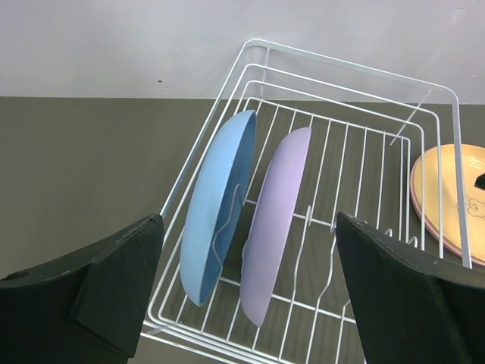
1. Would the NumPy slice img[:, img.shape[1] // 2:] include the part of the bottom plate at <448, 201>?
Yes
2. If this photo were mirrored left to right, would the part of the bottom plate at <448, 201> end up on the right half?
No
